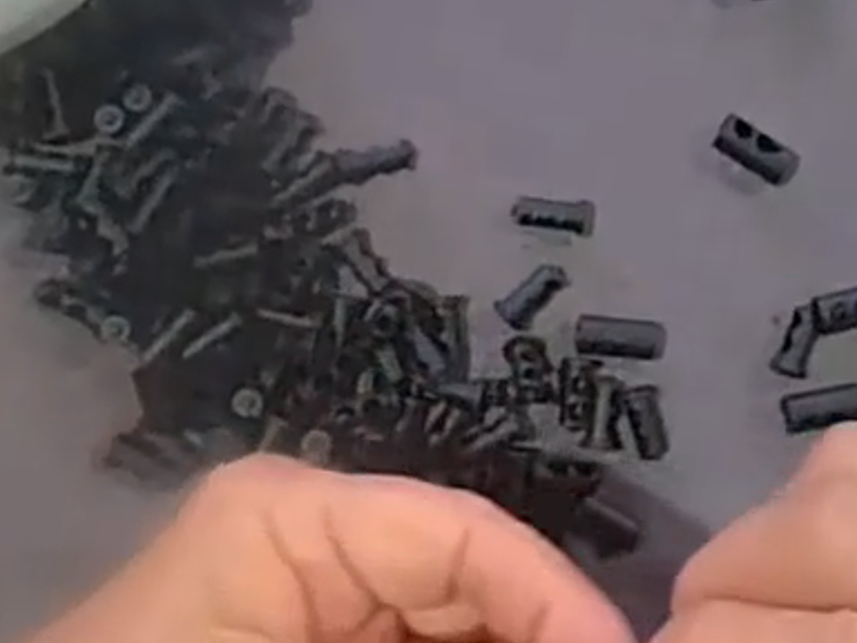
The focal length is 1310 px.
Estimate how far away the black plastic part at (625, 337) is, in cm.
30.5
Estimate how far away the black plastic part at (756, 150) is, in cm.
30.9
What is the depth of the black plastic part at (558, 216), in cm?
30.7
